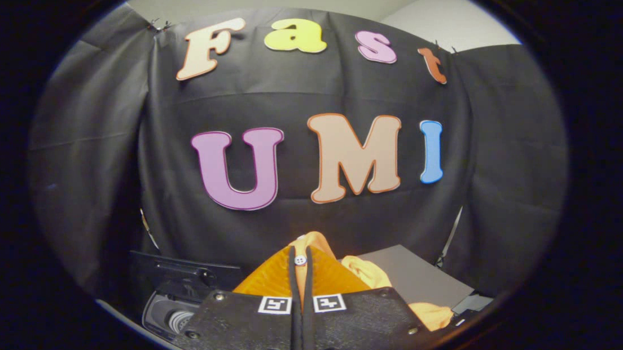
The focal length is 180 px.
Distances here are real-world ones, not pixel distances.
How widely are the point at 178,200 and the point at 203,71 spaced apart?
545 millimetres

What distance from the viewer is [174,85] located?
0.452 meters

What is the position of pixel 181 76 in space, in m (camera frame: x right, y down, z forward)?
(-0.461, -0.406, 0.443)

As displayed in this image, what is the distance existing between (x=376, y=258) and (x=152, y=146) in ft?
2.675

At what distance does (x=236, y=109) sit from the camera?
19.70 inches

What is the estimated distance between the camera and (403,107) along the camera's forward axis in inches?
23.05

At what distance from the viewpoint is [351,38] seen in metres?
0.522

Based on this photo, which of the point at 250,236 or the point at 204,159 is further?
the point at 250,236

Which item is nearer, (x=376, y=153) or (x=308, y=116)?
(x=308, y=116)

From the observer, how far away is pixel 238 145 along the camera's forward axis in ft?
1.734

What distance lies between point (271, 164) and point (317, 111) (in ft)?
0.761

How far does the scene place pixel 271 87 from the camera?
1.644 feet

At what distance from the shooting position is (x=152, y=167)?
468mm

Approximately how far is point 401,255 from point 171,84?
97.6cm

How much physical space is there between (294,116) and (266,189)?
0.891 feet

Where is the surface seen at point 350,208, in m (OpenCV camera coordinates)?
(0.135, 0.131, 0.617)

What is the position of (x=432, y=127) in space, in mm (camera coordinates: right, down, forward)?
(502, -219, 621)

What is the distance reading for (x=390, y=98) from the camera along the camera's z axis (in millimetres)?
571

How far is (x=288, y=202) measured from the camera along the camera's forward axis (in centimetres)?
59.2

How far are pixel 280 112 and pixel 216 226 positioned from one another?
515mm

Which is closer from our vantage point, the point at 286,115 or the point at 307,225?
the point at 286,115
